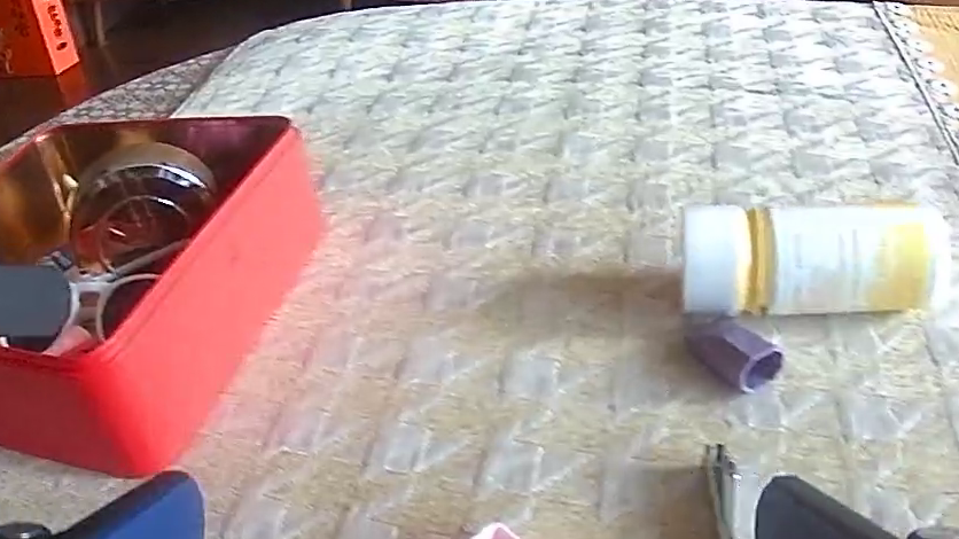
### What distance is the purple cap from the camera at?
30.6 centimetres.

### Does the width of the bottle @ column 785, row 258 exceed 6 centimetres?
No.

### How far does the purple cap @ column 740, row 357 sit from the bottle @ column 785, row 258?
4.3 centimetres.

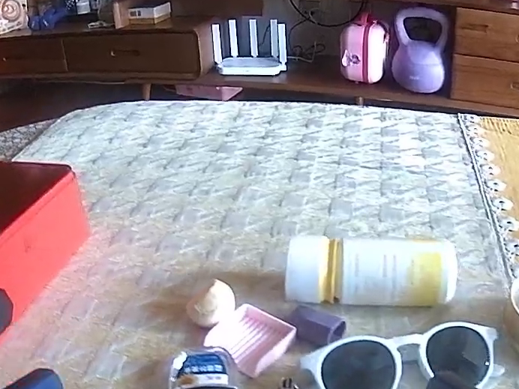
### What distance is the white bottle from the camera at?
35.1 centimetres.

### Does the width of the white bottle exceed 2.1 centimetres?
Yes.

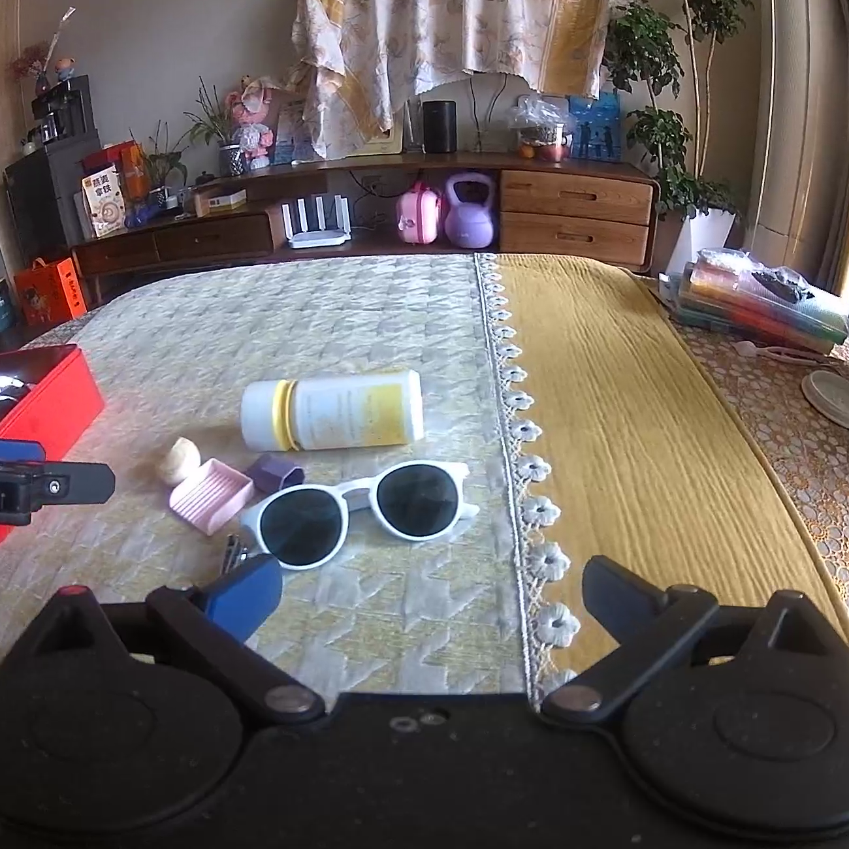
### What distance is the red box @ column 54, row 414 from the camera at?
29.8 centimetres.

